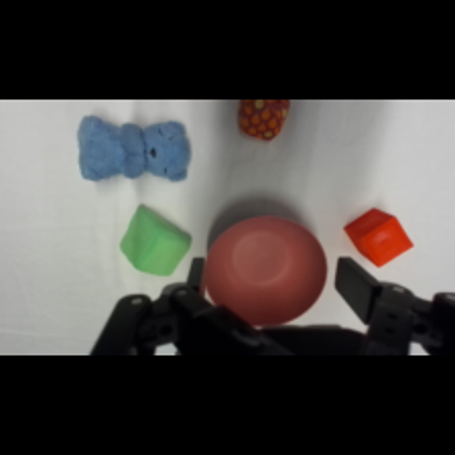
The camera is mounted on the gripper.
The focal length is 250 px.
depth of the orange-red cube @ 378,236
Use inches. The orange-red cube @ 378,236 sits about 13.6 in away.
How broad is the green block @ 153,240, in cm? Somewhere near 9.4 cm.
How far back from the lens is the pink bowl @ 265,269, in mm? That's 409 mm.
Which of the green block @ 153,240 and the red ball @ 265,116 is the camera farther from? The green block is further.
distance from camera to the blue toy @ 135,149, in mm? It's roughly 309 mm from the lens.
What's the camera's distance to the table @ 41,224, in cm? 39.8 cm from the camera.
